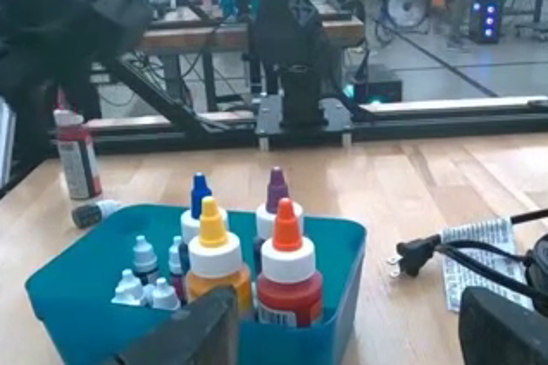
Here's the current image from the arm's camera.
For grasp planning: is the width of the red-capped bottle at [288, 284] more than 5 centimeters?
No
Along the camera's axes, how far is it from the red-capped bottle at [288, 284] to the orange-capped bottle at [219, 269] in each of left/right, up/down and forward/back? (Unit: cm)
3.5 centimeters to the left / 0.7 centimeters up / 1.0 centimeters forward
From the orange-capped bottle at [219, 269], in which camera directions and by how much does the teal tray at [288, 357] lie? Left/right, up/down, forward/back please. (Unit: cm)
3.5 centimeters to the right / 4.3 centimeters down / 0.4 centimeters back
